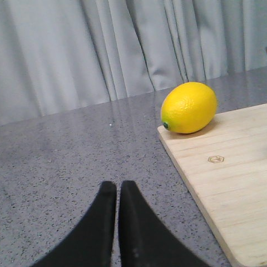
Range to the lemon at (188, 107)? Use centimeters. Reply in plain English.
The range from the camera to the lemon at (188, 107) is 35.7 cm.
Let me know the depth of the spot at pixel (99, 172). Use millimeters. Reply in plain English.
From the viewpoint of this photo, the spot at pixel (99, 172) is 365 mm away.
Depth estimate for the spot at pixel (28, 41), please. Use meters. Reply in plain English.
From the lens, the spot at pixel (28, 41) is about 0.673 m away.
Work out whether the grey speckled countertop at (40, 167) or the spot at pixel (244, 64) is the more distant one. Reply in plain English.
Given the grey speckled countertop at (40, 167) and the spot at pixel (244, 64), the farther one from the lens is the spot at pixel (244, 64).
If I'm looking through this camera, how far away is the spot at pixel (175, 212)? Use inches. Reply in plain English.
The range from the camera to the spot at pixel (175, 212) is 10.3 in.
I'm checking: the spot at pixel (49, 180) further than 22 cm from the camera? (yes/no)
Yes.
